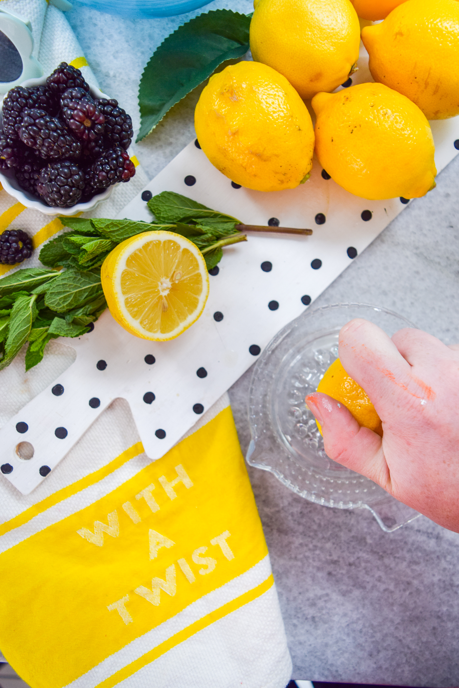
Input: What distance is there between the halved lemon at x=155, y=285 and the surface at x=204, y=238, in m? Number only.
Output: 0.044
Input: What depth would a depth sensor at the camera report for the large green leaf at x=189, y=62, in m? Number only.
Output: 0.339
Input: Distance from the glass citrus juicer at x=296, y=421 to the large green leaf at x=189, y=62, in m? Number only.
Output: 0.237
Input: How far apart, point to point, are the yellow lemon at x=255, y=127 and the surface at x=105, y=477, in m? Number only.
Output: 0.232
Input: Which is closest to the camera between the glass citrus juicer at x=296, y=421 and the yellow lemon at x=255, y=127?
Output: yellow lemon
